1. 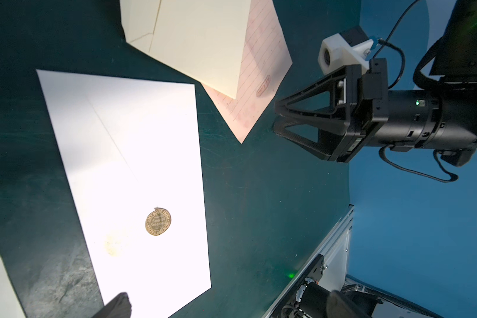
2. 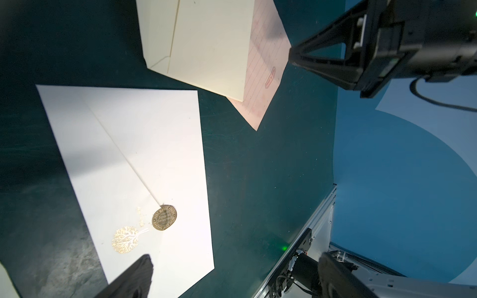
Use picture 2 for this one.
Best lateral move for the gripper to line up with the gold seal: left.
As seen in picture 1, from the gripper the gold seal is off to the left.
